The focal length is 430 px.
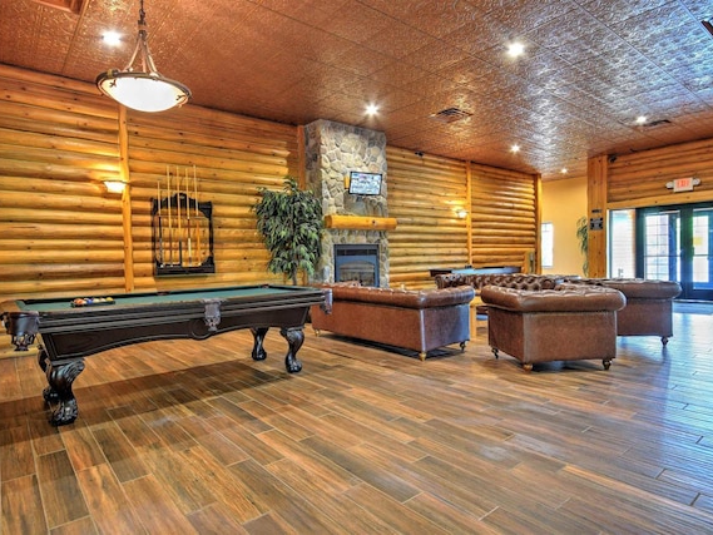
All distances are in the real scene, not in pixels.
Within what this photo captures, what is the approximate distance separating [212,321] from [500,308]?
2.82m

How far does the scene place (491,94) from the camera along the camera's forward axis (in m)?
6.33

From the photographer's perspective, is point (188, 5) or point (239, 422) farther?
point (188, 5)

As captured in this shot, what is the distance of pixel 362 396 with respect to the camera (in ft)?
11.4

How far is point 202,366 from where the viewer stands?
178 inches

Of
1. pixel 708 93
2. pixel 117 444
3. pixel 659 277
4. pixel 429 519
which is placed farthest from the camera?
pixel 659 277

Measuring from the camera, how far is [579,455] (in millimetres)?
2393

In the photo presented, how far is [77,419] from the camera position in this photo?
3.10 meters

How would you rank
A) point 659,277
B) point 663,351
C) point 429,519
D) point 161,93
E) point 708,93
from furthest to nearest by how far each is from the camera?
point 659,277
point 708,93
point 663,351
point 161,93
point 429,519

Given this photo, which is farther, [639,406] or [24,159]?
[24,159]

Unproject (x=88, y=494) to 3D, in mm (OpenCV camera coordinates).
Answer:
(-1323, 1119, 2097)

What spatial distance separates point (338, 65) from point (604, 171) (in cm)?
799

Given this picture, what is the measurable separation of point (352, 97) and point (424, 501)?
18.6 feet

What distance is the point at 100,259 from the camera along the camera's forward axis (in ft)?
18.7

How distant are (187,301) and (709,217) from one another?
10712mm

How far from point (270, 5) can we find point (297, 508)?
409cm

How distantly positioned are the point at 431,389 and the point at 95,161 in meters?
5.19

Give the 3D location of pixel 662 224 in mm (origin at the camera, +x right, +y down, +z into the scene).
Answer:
(7037, -980, 9854)

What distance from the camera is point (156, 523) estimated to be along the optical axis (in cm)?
185

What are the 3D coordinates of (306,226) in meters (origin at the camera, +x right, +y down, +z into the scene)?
(-0.82, -0.67, 6.96)

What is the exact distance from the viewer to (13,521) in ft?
6.17

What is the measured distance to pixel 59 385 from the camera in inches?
116

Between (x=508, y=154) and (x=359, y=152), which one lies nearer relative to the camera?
(x=359, y=152)
